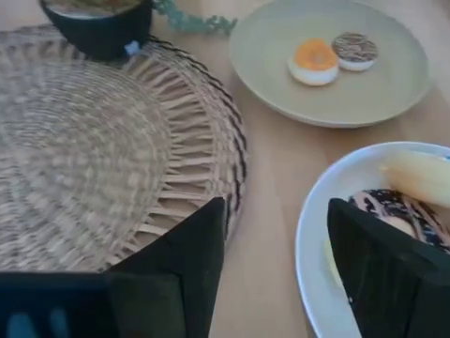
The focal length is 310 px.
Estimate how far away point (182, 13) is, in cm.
34.3
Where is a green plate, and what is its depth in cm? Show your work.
Pixel: (396, 94)
Opposite edges: (232, 63), (427, 63)
Size in the image = 427 - 232 = 195 px
Real size: about 19.1 cm
Distance from the camera = focal length * real size / size in the image = 310 * 19.1 / 195 = 30.4 cm
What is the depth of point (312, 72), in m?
0.29
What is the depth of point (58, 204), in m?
0.23
